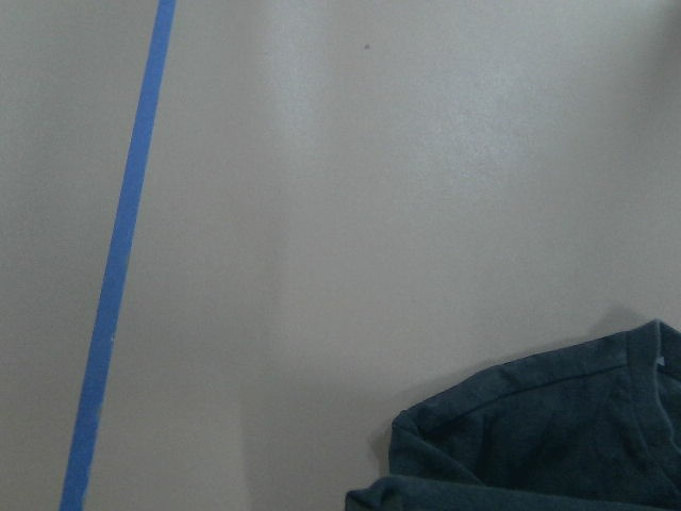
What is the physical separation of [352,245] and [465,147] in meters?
0.092

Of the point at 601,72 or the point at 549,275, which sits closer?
the point at 549,275

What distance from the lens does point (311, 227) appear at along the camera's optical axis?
26.0 centimetres

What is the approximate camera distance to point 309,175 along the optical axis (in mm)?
269

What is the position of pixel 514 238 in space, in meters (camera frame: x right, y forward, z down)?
(0.095, 0.272, -0.011)

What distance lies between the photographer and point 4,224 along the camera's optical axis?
24.1 centimetres

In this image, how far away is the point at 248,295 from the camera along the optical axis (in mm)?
245

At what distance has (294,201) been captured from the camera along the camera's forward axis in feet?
0.862

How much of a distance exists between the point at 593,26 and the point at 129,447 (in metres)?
0.370

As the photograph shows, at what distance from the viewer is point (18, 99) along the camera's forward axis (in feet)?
0.857

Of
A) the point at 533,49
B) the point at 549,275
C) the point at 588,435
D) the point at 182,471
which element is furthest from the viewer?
the point at 533,49

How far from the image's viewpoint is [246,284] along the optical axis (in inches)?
9.69

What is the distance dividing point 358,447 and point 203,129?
0.598 feet

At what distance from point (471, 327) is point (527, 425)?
5.3 cm

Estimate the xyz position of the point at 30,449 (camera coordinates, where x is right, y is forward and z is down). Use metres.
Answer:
(-0.134, 0.212, 0.083)

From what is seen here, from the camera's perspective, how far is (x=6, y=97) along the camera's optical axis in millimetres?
261

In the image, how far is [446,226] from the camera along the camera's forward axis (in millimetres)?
270

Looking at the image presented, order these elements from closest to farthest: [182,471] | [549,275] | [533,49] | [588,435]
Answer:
[182,471], [588,435], [549,275], [533,49]

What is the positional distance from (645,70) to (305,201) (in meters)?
0.244

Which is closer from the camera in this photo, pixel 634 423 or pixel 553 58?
pixel 634 423

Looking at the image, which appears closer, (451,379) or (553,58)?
(451,379)

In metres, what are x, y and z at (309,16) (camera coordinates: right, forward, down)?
(-0.019, 0.301, -0.147)

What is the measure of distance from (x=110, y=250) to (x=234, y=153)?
80 mm
